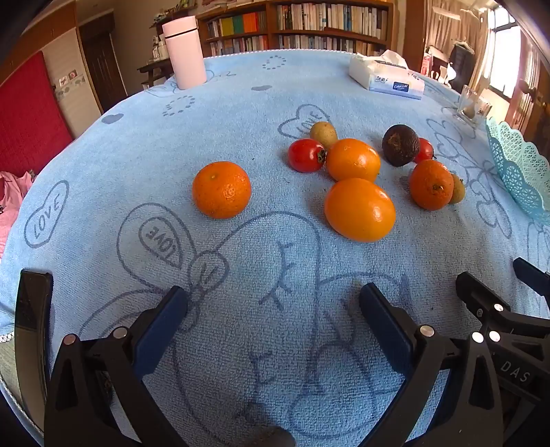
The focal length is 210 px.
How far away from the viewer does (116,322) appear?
0.311 ft

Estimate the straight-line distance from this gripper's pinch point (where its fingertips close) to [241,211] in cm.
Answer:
4.9

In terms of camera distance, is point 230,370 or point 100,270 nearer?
point 230,370

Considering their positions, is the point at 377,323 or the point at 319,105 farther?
the point at 319,105

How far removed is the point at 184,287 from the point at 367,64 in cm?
39.7

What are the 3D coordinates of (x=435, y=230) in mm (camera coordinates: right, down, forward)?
(122, 3, 125)

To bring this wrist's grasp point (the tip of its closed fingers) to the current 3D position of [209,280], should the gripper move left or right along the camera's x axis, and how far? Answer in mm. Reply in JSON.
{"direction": "left", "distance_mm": 35}

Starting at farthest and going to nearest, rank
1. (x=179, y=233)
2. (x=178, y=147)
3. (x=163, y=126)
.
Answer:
(x=163, y=126)
(x=178, y=147)
(x=179, y=233)

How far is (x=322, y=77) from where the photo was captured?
30.5 cm

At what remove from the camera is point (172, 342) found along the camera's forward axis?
9.1 centimetres

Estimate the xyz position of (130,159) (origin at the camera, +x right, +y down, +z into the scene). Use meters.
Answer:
(-0.151, -0.072, 0.179)

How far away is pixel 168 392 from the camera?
7.4 cm

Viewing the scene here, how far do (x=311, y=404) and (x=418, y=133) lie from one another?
0.945ft

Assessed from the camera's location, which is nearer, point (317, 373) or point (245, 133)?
point (317, 373)

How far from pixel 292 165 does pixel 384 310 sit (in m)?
0.12

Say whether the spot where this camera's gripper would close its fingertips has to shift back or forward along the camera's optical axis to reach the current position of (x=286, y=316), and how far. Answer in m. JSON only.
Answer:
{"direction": "back", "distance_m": 0.030}

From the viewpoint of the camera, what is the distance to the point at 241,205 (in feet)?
0.43

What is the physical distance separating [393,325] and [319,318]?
3.9cm

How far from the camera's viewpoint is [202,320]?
0.326 feet

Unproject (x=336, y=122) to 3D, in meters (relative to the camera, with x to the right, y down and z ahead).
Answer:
(0.071, -0.115, 0.208)

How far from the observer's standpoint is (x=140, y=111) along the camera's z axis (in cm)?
23.5

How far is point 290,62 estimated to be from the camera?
35.1 centimetres

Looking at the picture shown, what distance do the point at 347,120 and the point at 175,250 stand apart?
0.22 m

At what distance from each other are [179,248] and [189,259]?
0.040ft

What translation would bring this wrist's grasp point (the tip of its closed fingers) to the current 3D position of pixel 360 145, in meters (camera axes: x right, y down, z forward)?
(0.061, -0.091, 0.000)

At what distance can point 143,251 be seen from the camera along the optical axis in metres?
0.13

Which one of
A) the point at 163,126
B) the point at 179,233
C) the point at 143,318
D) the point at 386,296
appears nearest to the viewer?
the point at 143,318
